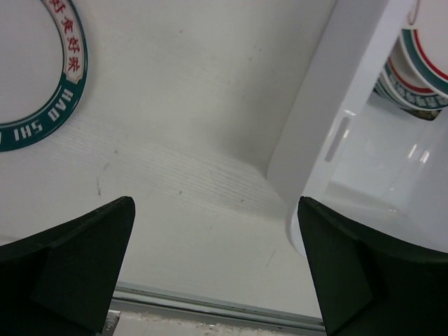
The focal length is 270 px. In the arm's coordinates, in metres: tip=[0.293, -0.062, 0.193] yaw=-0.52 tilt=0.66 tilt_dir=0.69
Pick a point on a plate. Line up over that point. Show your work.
Plate: pixel (43, 38)
Where the gripper would land: (179, 143)
Gap right in the picture ≈ -0.126 m
Gap up in the picture ≈ 0.110 m
Picture right, in the arm's axes = (cos(yaw), sin(yaw)) = (cos(-0.52), sin(-0.52)) = (0.868, -0.497)
Picture up, in the arm's axes = (-sin(yaw), cos(yaw)) = (0.497, 0.868)
Move = gap right × picture right + gap up × picture up = -0.126 × (0.868, -0.497) + 0.110 × (0.497, 0.868) = (-0.055, 0.158) m
Goal = tip + move = (0.293, -0.062) + (-0.055, 0.158) = (0.238, 0.096) m
Length of the move = √((-0.055)² + 0.158²) = 0.167 m
Lined up already (within 0.02 m)? 0.167 ≥ 0.02, so no
